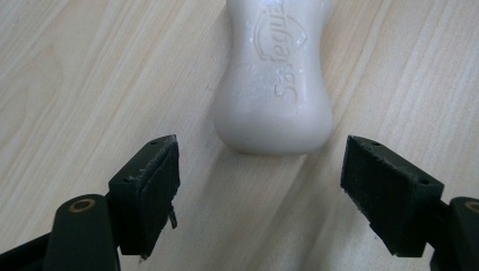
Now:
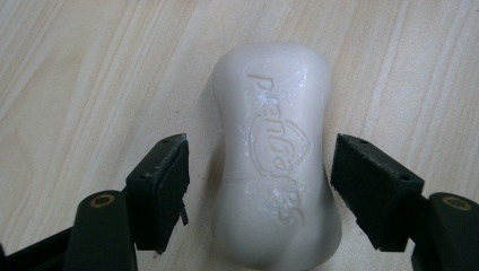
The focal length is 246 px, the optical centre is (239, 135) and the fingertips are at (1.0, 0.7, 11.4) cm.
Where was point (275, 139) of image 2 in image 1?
[277, 31]
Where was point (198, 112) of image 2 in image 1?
[212, 33]
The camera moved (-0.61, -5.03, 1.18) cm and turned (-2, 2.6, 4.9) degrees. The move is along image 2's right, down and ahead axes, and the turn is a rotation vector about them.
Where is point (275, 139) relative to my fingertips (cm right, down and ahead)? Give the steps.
In image 1: (277, 31)
Lens distortion: small
Without the rotation = (277, 31) rotated by (2, -2.6, -4.9) degrees = (257, 19)
Shift in y = 19 - 139 = -120 px
Pixels from centre = 19 - 135 = -116 px
Depth = (focal length · move down - pixels from centre · move ahead) / shift = (246 · (-5.03) - (-116) · 1.18) / (-120) = (-1237.38 - (-136.88)) / (-120) = -1100.5 / (-120) = 9.2 cm
Right of the camera = (x - centre x) · depth / focal length = (275 - 239) · 9.2 / 246 = 1.3 cm
Down from the camera = (y - centre y) · depth / focal length = (139 - 135) · 9.2 / 246 = 0.1 cm
Offset = (right, down, depth) - fingertips = (1.3, 0.1, 9.2) - (1.0, 0.7, 11.4) = (0.3, -0.6, -2.2) cm
Would the fingertips close on that exact spot? maybe
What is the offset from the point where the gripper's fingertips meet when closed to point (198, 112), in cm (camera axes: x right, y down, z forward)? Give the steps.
In image 1: (212, 33)
Lens distortion: small
Without the rotation = (212, 33) rotated by (2, -2.6, -4.9) degrees = (191, 25)
Shift in y = 25 - 112 = -87 px
Pixels from centre = 25 - 135 = -110 px
Depth = (focal length · move down - pixels from centre · move ahead) / shift = (246 · (-5.03) - (-110) · 1.18) / (-87) = (-1237.38 - (-129.8)) / (-87) = -1107.58 / (-87) = 12.7 cm
Right of the camera = (x - centre x) · depth / focal length = (198 - 239) · 12.7 / 246 = -2.1 cm
Down from the camera = (y - centre y) · depth / focal length = (112 - 135) · 12.7 / 246 = -1.2 cm
Offset = (right, down, depth) - fingertips = (-2.1, -1.2, 12.7) - (1.0, 0.7, 11.4) = (-3.1, -1.9, 1.3) cm
Would the fingertips close on that exact spot? no
